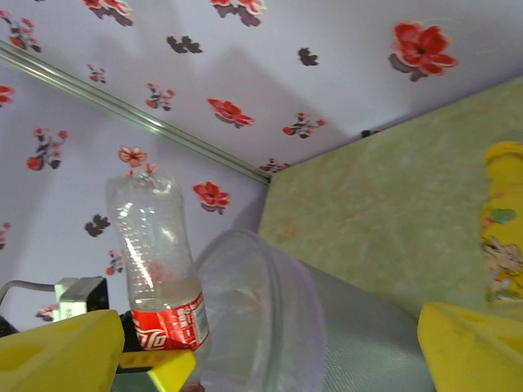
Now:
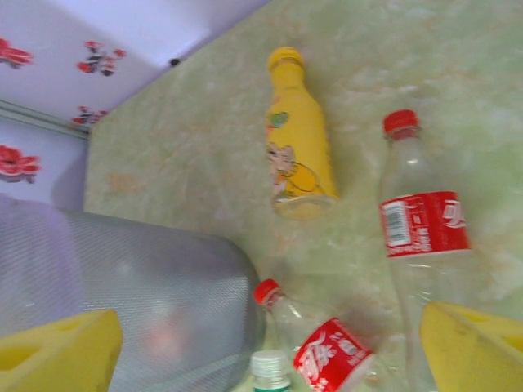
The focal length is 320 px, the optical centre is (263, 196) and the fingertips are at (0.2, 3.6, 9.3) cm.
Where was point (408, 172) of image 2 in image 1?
out of view
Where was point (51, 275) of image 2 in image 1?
[309, 319]
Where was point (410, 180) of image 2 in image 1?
out of view
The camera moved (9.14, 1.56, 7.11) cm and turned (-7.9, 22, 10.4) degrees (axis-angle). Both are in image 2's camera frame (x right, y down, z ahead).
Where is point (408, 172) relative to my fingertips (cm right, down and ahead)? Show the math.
Same point in image 1: out of view, so can't triangulate
Depth by eye ~ 27.5 cm
Right of the camera = (x - centre x) * depth / focal length = (408 - 263) * 27.5 / 320 = 12.5 cm
Down from the camera = (y - centre y) * depth / focal length = (172 - 196) * 27.5 / 320 = -2.1 cm
From the fingertips = (right, down, depth) - fingertips = (12.5, -2.1, 27.5) - (0.2, 3.6, 9.3) = (12.3, -5.7, 18.2) cm
If I closed now, would that point be between the fingertips? no
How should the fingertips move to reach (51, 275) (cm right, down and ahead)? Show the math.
Same point in image 1: (309, 319)
Lens distortion: small
With the camera's turn undone = (309, 319) rotated by (7.9, -22, -10.4) degrees = (203, 272)
Disparity in x = 203 - 51 = 152 px
Pixels from centre = 203 - 263 = -60 px
Depth = (focal length * move right - pixels from centre * move ahead) / disparity = (320 * 9.14 - (-60) * 7.11) / 152 = (2924.8 - (-426.6)) / 152 = 3351.4 / 152 = 22.0 cm
Right of the camera ~ -14.9 cm
Down from the camera ~ 5.5 cm
From the fingertips = (right, down, depth) - fingertips = (-14.9, 5.5, 22.0) - (0.2, 3.6, 9.3) = (-15.1, 1.9, 12.7) cm
If I closed now, would that point be between the fingertips? no
